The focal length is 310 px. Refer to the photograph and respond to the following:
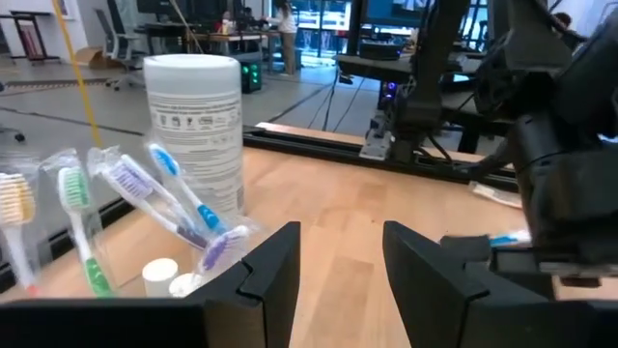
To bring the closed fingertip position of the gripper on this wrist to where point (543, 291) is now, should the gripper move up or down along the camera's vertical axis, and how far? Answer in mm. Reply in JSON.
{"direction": "down", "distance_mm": 51}

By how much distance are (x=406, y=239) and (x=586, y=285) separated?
0.222 metres

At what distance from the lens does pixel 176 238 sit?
0.399 m

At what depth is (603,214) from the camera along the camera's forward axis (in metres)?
0.175

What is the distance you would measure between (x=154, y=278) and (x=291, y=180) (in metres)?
0.367

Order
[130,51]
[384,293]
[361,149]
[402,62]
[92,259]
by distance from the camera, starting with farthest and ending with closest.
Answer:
1. [130,51]
2. [402,62]
3. [361,149]
4. [384,293]
5. [92,259]

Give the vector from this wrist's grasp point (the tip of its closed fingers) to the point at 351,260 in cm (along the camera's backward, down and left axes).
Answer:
(-27.0, 8.2, -3.8)

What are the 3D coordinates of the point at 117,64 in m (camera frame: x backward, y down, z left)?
(-5.005, -1.822, 3.135)

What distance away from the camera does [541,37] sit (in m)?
0.279

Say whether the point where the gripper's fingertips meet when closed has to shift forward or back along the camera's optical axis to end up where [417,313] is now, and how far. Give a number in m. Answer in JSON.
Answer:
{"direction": "back", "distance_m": 0.031}

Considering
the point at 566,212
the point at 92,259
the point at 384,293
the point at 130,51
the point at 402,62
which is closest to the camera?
the point at 566,212

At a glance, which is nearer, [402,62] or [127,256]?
[127,256]

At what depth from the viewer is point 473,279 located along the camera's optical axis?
65 millimetres

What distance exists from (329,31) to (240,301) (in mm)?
5744

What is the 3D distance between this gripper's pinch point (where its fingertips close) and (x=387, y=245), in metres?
0.017

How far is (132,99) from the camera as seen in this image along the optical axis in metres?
4.153

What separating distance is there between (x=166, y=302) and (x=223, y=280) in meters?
0.030

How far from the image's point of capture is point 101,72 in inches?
190.80

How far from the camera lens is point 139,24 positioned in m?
4.269

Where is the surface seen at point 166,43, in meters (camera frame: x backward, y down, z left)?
(-4.345, -1.876, 2.027)

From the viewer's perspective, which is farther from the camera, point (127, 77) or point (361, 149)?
point (127, 77)

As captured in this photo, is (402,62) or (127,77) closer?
(402,62)

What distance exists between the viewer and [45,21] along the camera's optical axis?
16.227 ft

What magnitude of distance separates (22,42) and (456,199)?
6883 millimetres

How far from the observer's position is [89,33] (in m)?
4.848

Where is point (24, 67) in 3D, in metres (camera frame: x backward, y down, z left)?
(-4.897, -1.736, 4.530)

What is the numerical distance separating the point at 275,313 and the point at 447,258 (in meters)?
0.043
